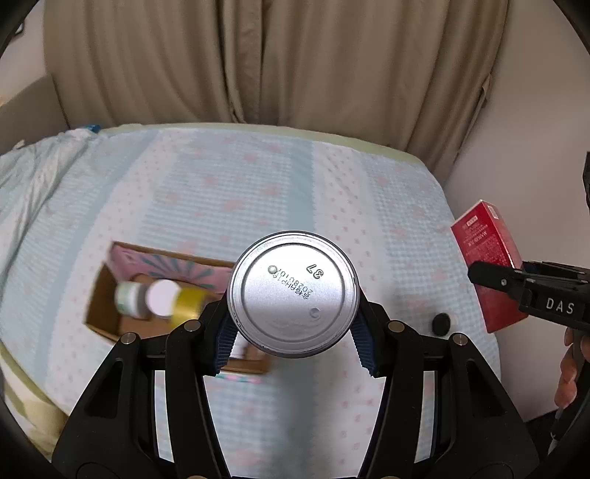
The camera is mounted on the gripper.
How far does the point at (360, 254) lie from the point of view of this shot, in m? It's 0.483 meters away.
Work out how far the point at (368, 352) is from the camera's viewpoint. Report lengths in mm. Maybe 76 millimeters.
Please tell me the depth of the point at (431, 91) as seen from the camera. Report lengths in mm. Depth: 647 millimeters.
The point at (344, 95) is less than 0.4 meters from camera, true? No.
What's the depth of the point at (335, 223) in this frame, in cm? About 52.8 centimeters.
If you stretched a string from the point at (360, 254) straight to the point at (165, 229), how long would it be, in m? The distance is about 0.443 meters.
